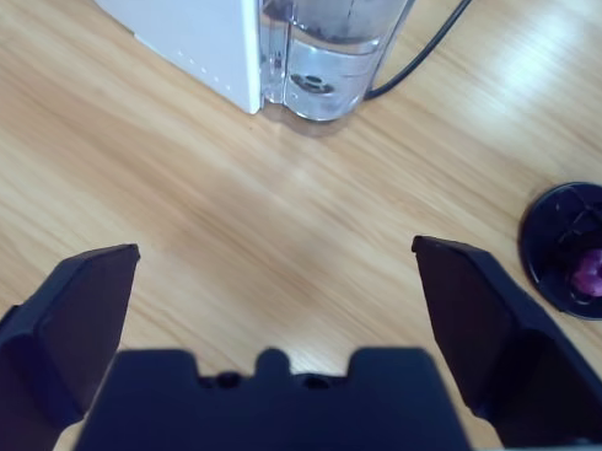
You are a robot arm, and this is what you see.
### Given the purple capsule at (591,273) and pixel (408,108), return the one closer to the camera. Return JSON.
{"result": "purple capsule at (591,273)"}

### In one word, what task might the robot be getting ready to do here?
Coffee-making

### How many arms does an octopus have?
An octopus has eight arms.

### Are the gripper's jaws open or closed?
Wide open

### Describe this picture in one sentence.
A dark gripper is held over a light wooden surface, with a white appliance with a clear water container at the top and a dark round container holding something purple at the right.

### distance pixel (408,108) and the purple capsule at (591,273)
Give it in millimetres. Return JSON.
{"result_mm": 183}

